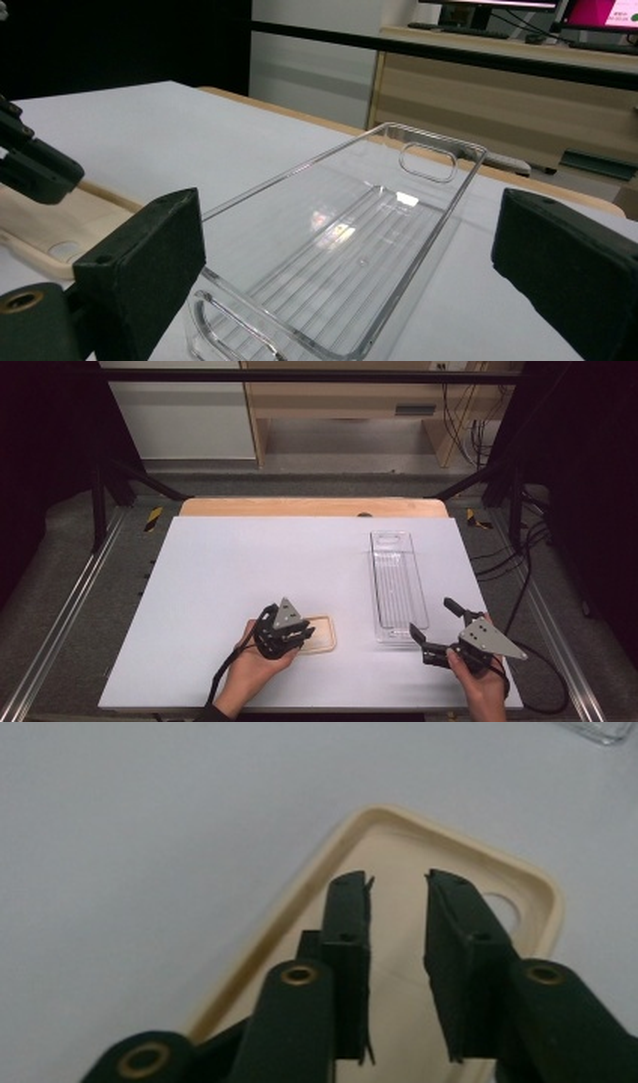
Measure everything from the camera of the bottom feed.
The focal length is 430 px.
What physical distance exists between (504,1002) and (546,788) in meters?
0.132

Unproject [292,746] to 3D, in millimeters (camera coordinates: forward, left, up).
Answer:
(190, 12, 70)

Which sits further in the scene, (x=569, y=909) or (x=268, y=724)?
(x=268, y=724)

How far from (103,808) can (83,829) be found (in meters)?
0.012

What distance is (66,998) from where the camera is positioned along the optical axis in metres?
0.141

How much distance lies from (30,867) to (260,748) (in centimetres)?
10.1

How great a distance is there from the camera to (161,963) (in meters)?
0.144

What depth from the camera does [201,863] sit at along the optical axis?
6.38 inches

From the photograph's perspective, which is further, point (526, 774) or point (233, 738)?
point (233, 738)

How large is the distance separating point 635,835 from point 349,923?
13.8cm

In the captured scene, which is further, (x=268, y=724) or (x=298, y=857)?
(x=268, y=724)

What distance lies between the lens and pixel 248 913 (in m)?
0.151

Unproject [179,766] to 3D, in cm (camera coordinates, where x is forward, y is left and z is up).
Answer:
(18.8, 6.0, 5.9)

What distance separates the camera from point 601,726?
0.180m

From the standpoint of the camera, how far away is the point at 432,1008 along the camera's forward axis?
130 millimetres

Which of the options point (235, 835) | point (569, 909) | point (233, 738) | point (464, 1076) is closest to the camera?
point (464, 1076)

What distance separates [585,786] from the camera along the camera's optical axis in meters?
0.168

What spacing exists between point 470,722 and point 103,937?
0.578 feet

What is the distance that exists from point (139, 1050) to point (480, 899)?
0.068 metres

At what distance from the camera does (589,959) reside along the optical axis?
0.436 ft

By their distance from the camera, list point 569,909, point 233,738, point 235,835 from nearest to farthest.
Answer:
point 569,909, point 235,835, point 233,738

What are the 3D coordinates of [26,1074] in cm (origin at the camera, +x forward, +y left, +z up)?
(13.1, 8.3, -4.9)

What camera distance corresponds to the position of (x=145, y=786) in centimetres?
18.4
